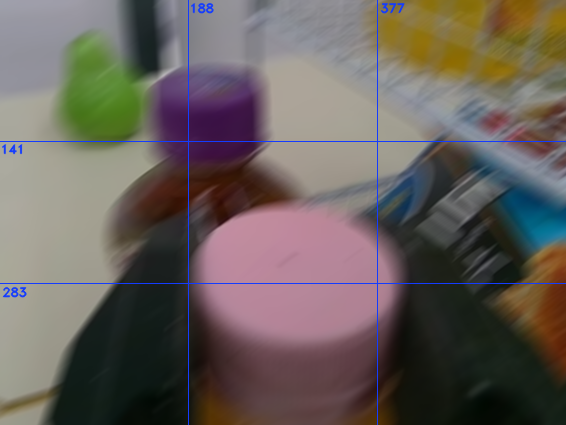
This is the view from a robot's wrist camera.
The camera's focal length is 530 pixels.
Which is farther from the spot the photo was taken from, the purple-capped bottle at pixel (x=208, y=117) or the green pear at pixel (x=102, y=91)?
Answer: green pear
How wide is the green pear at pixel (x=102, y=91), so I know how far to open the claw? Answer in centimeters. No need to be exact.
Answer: 7
